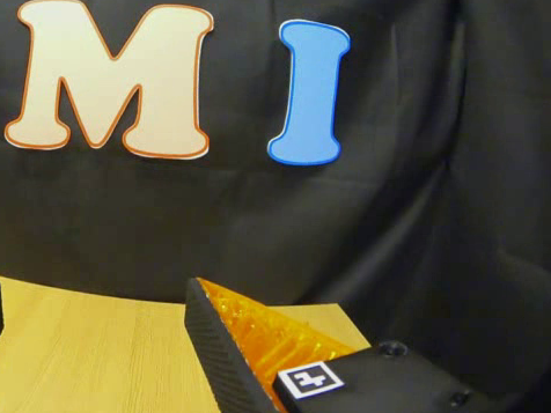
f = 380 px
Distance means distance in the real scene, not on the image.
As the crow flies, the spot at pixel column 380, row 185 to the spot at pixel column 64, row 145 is 0.72 m.
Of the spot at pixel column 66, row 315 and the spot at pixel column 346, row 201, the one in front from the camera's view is the spot at pixel column 66, row 315.
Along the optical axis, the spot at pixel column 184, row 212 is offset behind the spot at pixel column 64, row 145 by 0.13 m.
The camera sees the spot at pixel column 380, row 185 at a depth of 0.89 m.
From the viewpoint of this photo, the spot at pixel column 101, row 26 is 0.56 m away.
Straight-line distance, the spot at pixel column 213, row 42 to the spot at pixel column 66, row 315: 0.67 m.
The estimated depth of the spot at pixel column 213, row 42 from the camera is 0.66 m.
